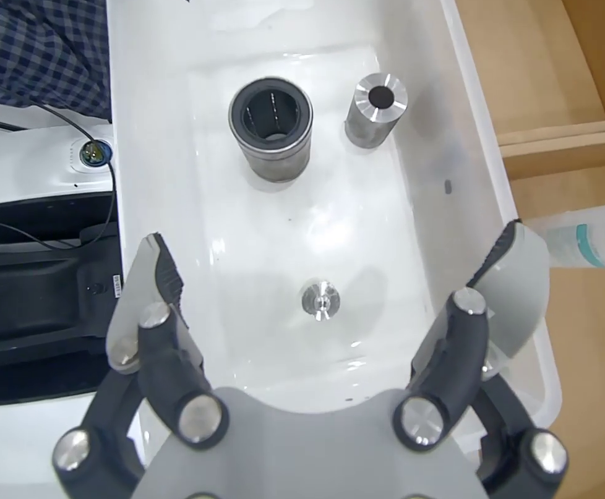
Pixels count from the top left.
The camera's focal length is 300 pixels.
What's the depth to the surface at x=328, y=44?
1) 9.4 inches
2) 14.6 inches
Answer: 1
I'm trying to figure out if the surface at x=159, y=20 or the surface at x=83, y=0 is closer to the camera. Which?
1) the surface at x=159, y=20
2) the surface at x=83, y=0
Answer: 1
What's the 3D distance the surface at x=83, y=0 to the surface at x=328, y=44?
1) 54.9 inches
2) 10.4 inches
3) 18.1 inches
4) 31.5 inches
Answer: 3
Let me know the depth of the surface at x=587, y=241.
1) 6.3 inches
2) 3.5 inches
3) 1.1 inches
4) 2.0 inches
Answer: 1
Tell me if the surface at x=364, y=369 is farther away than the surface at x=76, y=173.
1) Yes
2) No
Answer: 2
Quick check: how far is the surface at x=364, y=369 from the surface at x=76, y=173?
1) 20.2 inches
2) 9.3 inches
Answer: 1
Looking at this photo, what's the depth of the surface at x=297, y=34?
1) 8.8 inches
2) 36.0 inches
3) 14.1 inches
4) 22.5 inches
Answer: 1
